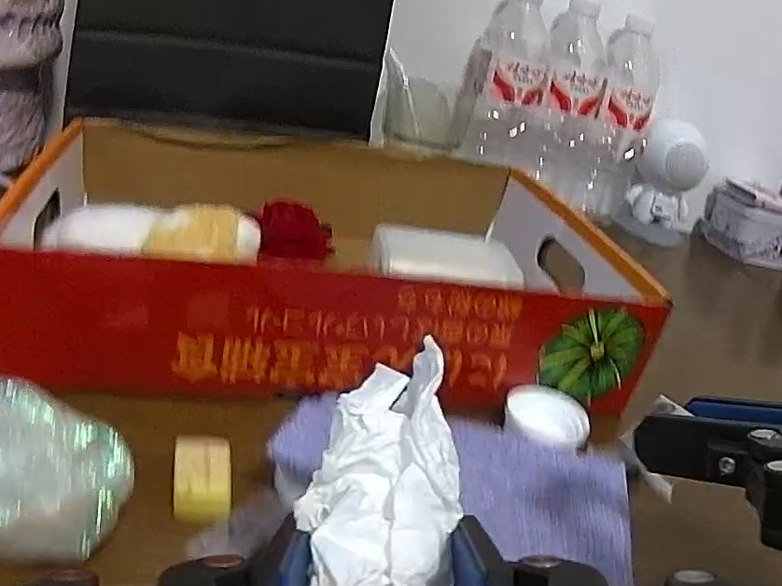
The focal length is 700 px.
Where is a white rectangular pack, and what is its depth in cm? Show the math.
Location: (448, 259)
Edge pixels: (372, 249), (517, 263)
Apparent size = √((517 − 372)² + (263 − 249)²) = 146 px
Real size ≈ 8.8 cm
Depth = focal length × real size ÷ apparent size = 700 × 8.8 ÷ 146 = 42.2 cm
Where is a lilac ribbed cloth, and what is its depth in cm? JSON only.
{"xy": [537, 490], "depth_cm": 27.4}
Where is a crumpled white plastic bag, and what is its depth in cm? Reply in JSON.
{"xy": [383, 527], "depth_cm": 13.7}
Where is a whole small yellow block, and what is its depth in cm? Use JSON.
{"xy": [203, 474], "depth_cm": 25.0}
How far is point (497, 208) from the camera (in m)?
0.532
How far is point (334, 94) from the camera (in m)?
0.533
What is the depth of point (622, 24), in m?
0.643
